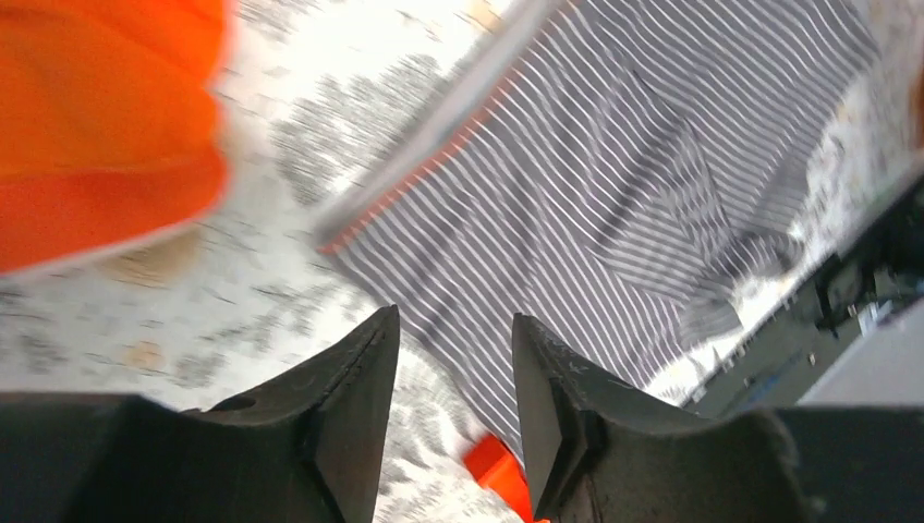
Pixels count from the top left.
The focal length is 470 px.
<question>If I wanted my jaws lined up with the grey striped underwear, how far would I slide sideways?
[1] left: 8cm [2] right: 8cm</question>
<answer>2</answer>
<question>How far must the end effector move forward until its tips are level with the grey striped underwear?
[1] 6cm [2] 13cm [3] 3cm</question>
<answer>2</answer>
